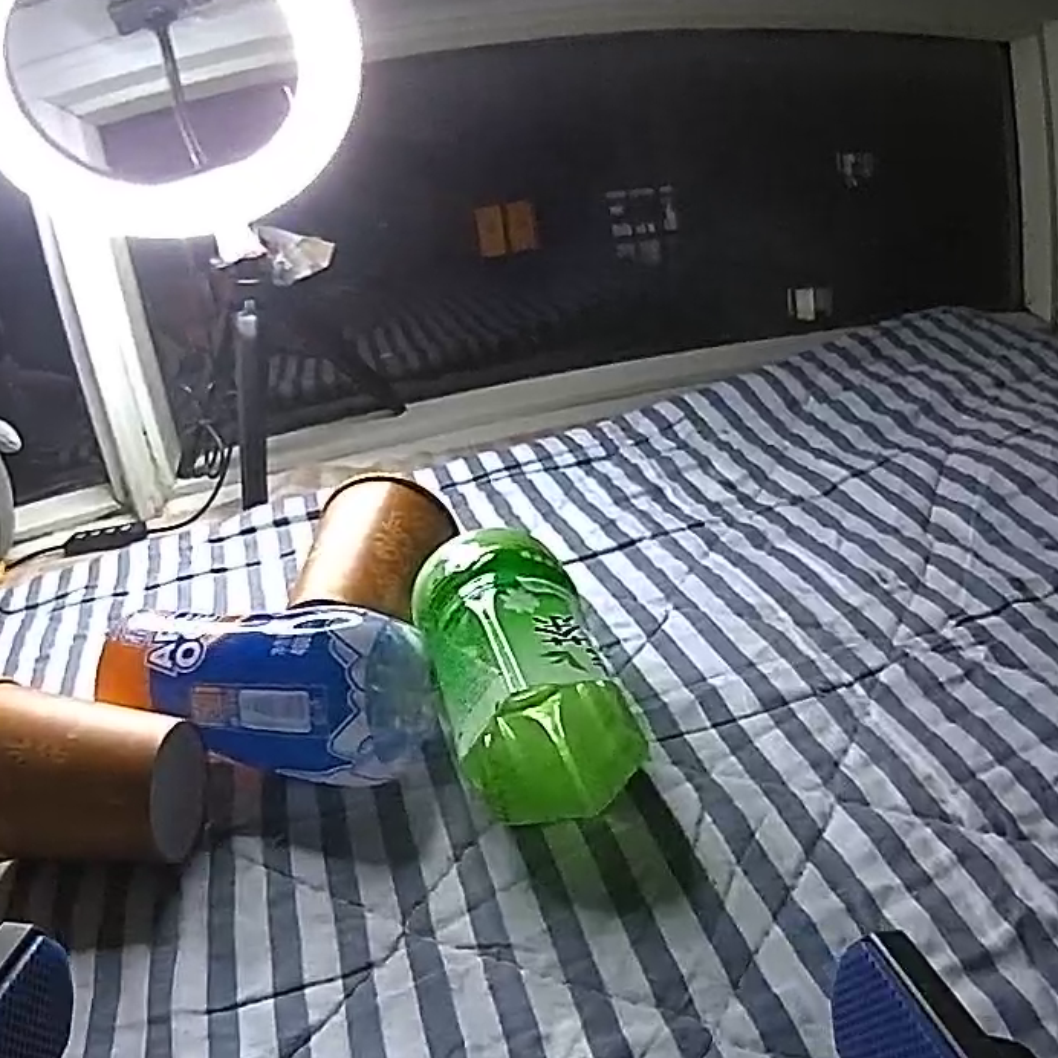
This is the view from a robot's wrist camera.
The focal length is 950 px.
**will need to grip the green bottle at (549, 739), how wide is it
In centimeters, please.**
5.5 cm

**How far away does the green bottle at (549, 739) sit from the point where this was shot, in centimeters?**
30.2 cm

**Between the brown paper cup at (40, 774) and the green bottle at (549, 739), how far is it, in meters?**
0.179 m

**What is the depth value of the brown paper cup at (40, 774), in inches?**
12.3 in

